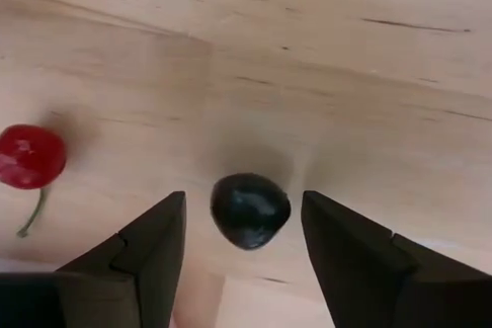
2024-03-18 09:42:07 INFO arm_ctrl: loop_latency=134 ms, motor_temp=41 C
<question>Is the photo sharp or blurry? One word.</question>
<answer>Blurry</answer>
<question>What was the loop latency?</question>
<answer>The loop latency was 134 ms.</answer>
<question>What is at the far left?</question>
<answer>It is a red cherry with a green stem.</answer>
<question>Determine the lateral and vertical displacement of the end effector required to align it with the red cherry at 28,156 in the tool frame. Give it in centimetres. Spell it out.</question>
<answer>left by eight centimetres, up by one centimetre</answer>
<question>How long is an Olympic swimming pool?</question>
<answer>50 metres</answer>
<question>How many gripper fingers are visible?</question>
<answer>Two fingers</answer>
